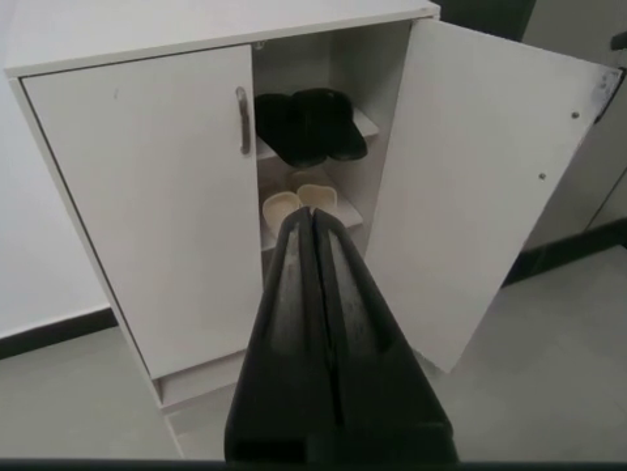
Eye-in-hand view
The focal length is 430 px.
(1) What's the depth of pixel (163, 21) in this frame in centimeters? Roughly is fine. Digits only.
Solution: 48
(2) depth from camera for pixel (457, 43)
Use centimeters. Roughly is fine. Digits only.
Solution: 60
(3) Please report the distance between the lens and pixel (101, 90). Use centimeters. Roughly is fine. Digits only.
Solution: 45
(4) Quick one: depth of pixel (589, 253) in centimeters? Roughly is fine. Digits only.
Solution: 151
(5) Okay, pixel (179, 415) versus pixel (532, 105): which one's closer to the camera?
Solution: pixel (532, 105)
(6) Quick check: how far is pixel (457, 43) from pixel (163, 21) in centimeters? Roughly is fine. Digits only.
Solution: 38
